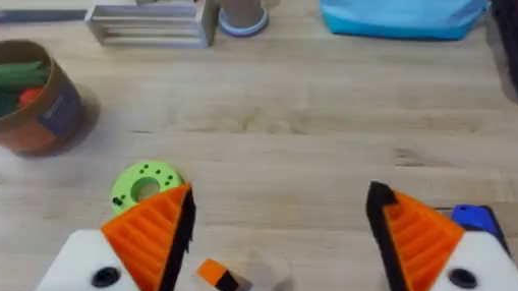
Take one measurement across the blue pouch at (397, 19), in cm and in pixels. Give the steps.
Physical size ≈ 22.2 cm
Opposite edges: (325, 19), (476, 19)
Apparent size = 476 - 325 = 151 px
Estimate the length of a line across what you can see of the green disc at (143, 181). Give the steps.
Physical size ≈ 8.1 cm
Opposite edges: (111, 196), (171, 168)
Apparent size = sqrt((171 - 111)^2 + (196 - 168)^2) = 66 px
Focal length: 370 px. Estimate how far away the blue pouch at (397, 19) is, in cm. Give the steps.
Depth = focal length * physical size / apparent size = 370 * 22.2 / 151 = 54.4 cm
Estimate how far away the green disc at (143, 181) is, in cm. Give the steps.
Depth = focal length * physical size / apparent size = 370 * 8.1 / 66 = 45.4 cm
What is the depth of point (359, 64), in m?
0.561
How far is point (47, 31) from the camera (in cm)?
63.8
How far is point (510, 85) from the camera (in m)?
0.527
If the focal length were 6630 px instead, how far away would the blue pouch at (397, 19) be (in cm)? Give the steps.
Depth = focal length * physical size / apparent size = 6630 * 22.2 / 151 = 974.7 cm
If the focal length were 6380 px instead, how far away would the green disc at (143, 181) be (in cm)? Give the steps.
Depth = focal length * physical size / apparent size = 6380 * 8.1 / 66 = 783.0 cm
